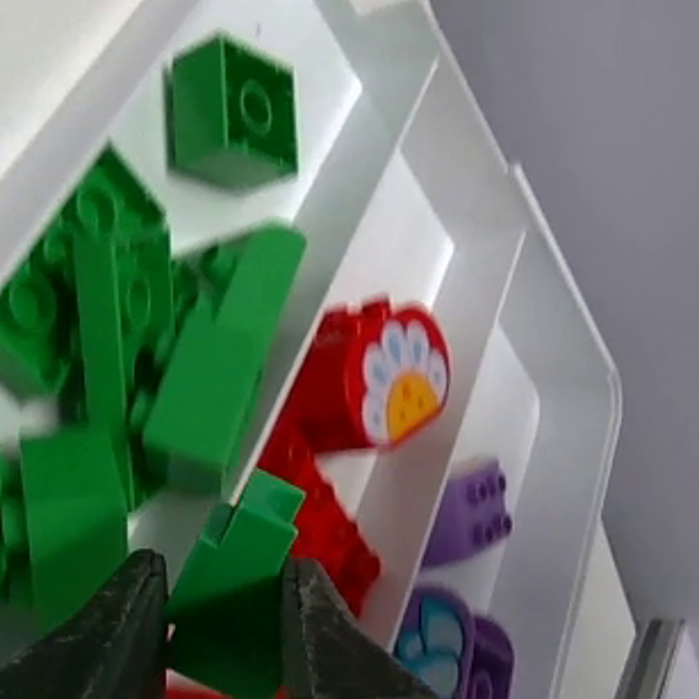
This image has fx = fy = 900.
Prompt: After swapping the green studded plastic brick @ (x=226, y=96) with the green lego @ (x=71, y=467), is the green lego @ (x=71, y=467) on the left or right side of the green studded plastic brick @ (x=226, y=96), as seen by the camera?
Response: right

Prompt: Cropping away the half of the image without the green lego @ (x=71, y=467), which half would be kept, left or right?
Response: left

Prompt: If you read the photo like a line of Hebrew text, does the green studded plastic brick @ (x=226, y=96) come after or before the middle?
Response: after

